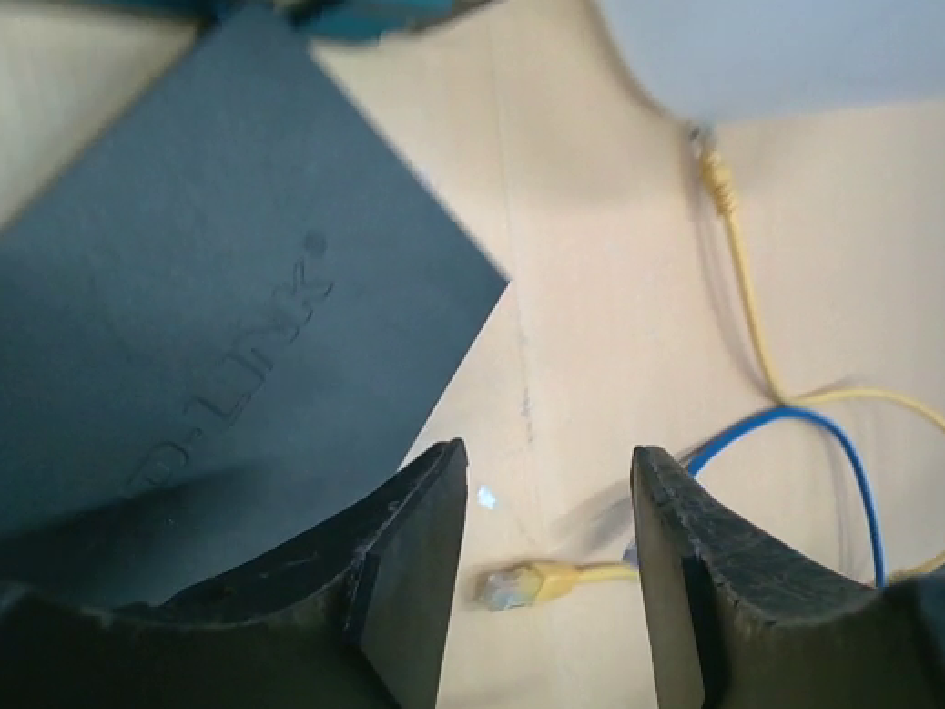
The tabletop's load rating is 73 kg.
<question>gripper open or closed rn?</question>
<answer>It's open, with a clear gap between the fingers.</answer>
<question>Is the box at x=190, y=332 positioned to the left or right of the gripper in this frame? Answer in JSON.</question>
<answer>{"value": "left"}</answer>
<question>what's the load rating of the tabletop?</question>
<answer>73 kg</answer>
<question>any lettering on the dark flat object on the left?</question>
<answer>Yes, it has D-Link lettering on it.</answer>
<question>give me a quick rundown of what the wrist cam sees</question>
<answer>A dark D-Link unit sits on the left of a pale wood-look surface, with part of a white object at the upper right and something teal at the top edge. A yellow cable plugs into or meets the white object, and a blue cable curves across on the right. A yellow cable end with a clear connector lies near the two dark gripper fingers at the bottom.</answer>
